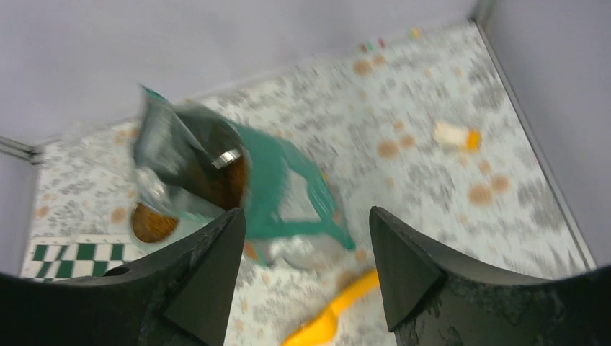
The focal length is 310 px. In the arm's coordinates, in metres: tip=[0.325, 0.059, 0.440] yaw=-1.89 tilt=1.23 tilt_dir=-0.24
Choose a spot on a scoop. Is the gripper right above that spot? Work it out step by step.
Scoop: pixel (325, 328)
Spot straight below the gripper: (365, 267)
Offset right in the image ≈ -0.066 m
Offset up in the image ≈ -0.094 m
Image right, in the arm's axes = (cos(yaw), sin(yaw)) = (cos(-1.89), sin(-1.89)) = (-0.314, -0.949)
Image up, in the arm's axes = (-sin(yaw), cos(yaw)) = (0.949, -0.314)
Move = offset right · image right + offset up · image up = -0.066 · (-0.314, -0.949) + (-0.094) · (0.949, -0.314) = (-0.068, 0.092) m
New position = tip + move = (0.325, 0.059) + (-0.068, 0.092) = (0.257, 0.151) m
Length of the move = √((-0.068)² + 0.092²) = 0.114 m
Lined up (within 0.02 m)? 0.114 ≥ 0.02, so no
